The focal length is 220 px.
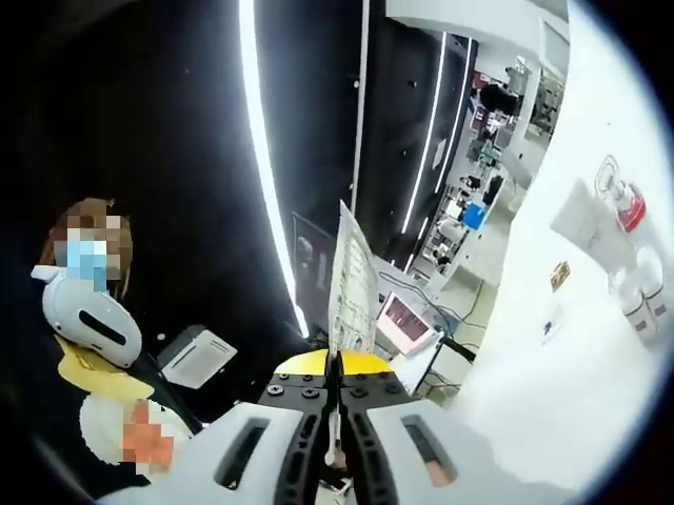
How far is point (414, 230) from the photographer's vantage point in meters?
5.895

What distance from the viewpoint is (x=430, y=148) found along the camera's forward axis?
4696 millimetres

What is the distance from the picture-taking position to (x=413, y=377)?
2.051 ft

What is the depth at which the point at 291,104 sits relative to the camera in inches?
72.68

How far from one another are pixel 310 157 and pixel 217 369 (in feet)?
10.129

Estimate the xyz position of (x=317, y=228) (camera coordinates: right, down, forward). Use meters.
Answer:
(-0.055, -0.082, 0.748)

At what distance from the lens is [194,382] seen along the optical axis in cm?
224.7

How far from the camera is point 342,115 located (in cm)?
239.6

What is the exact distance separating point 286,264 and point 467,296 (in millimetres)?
3029

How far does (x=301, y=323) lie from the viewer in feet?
12.739

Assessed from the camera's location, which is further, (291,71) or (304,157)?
(304,157)

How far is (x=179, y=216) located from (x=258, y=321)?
203.2 cm

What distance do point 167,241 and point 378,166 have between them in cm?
330.8

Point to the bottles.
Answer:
(629, 290)

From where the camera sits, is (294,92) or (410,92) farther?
(410,92)

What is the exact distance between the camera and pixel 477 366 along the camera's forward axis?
0.476m

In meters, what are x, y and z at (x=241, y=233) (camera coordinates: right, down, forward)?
(-0.998, -0.218, 2.267)

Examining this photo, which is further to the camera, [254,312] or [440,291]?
[440,291]
